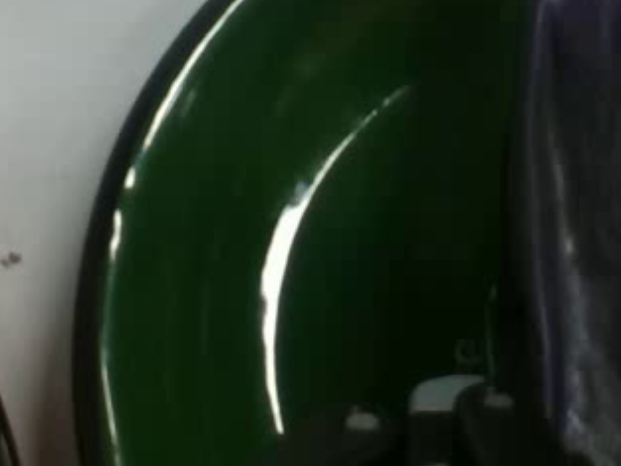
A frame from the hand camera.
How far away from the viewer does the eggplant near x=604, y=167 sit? 16.6 centimetres
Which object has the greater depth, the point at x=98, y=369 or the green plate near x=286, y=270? the green plate near x=286, y=270
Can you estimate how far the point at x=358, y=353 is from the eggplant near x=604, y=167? 9.5 centimetres
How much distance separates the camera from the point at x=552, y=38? 17.1 centimetres
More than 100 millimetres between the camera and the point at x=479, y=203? yes
